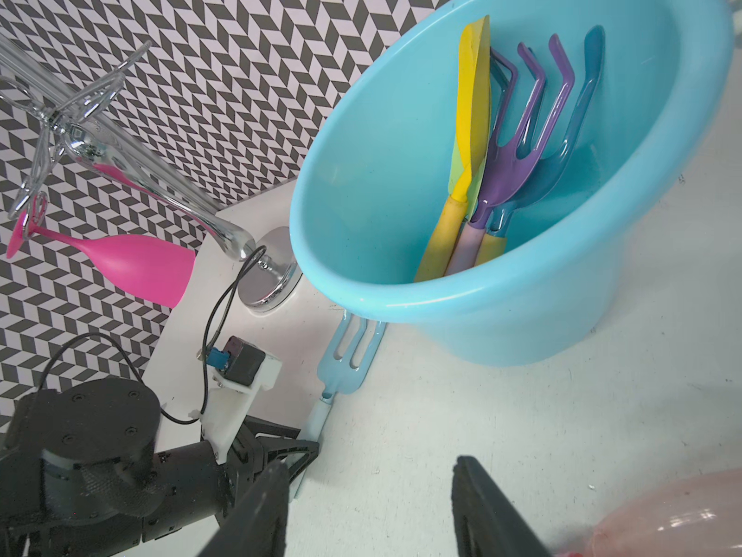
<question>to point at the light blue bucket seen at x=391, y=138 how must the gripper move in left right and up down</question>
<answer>right: 1.2 inches / up: 3.1 inches</answer>
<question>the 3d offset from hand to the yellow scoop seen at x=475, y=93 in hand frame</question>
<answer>right: 3.1 inches / up: 4.2 inches / forward: 7.2 inches</answer>
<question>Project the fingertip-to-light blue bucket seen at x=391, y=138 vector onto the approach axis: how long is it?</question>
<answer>9.0 inches</answer>
